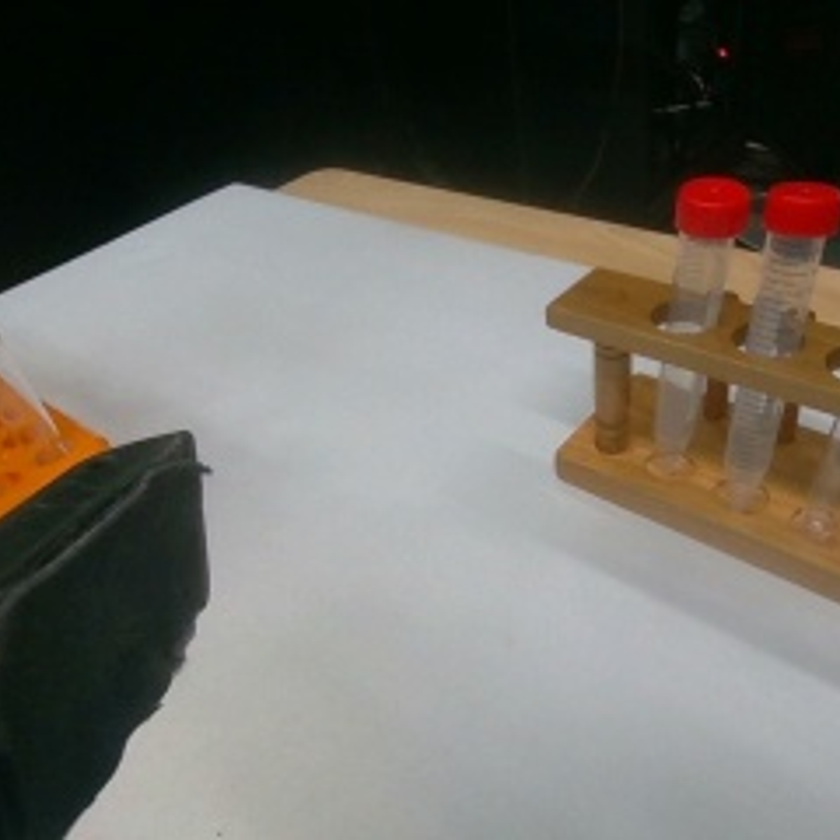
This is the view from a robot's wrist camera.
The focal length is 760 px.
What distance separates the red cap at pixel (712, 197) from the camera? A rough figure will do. 22 centimeters, roughly.
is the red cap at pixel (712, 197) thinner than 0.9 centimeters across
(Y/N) N.
